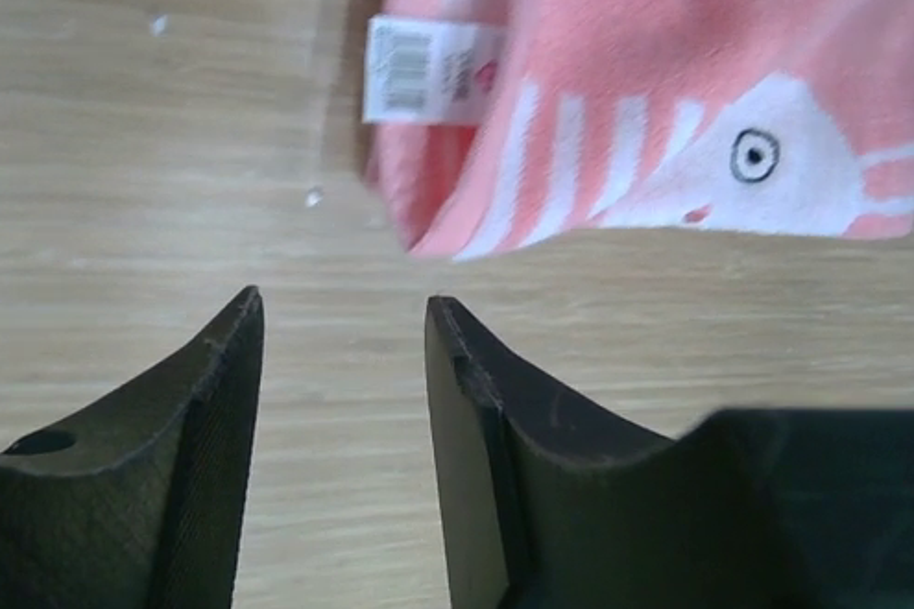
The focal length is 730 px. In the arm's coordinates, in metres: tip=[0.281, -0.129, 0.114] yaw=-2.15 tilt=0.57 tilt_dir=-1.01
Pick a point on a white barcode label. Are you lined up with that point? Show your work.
White barcode label: at (431, 71)
Where the gripper would land: (270, 167)
Gap right in the image: about 0.047 m
Gap up in the image: about 0.033 m
Image right, in the arm's axes = (cos(yaw), sin(yaw)) = (cos(-2.15), sin(-2.15)) = (-0.547, -0.837)
Image up, in the arm's axes = (-sin(yaw), cos(yaw)) = (0.837, -0.547)
Move = gap right * image right + gap up * image up = 0.047 * (-0.547, -0.837) + 0.033 * (0.837, -0.547) = (0.002, -0.057) m
Goal = tip + move = (0.281, -0.129) + (0.002, -0.057) = (0.283, -0.186) m
Length of the move = sqrt(0.002^2 + (-0.057)^2) = 0.057 m
Lined up (within 0.02 m)? 0.057 >= 0.02, so no
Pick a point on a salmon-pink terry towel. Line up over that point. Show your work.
Salmon-pink terry towel: at (726, 58)
Where the gripper would land: (270, 167)
Gap right in the image: about 0.144 m
Gap up in the image: about 0.037 m
Image right, in the arm's axes = (cos(yaw), sin(yaw)) = (cos(-2.15), sin(-2.15)) = (-0.547, -0.837)
Image up, in the arm's axes = (-sin(yaw), cos(yaw)) = (0.837, -0.547)
Move = gap right * image right + gap up * image up = 0.144 * (-0.547, -0.837) + 0.037 * (0.837, -0.547) = (-0.048, -0.141) m
Goal = tip + move = (0.281, -0.129) + (-0.048, -0.141) = (0.233, -0.270) m
Length of the move = sqrt((-0.048)^2 + (-0.141)^2) = 0.149 m
Lined up before moving (within 0.02 m)? 0.149 >= 0.02, so no
